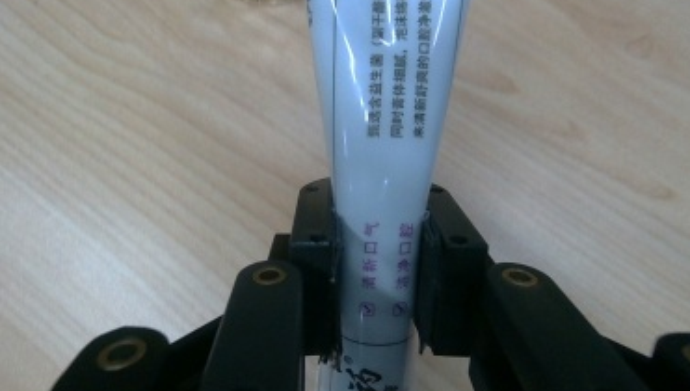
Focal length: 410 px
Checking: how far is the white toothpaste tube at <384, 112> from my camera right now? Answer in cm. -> Maybe 7.2 centimeters.
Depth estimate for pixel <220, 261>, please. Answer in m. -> Depth: 0.167 meters.
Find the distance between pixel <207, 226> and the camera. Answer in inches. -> The depth is 6.7 inches.
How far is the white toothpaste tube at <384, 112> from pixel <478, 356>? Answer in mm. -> Looks like 48 millimeters.
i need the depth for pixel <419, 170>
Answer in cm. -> The camera is 7.7 centimeters from pixel <419, 170>.
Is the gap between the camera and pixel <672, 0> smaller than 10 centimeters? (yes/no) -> No.
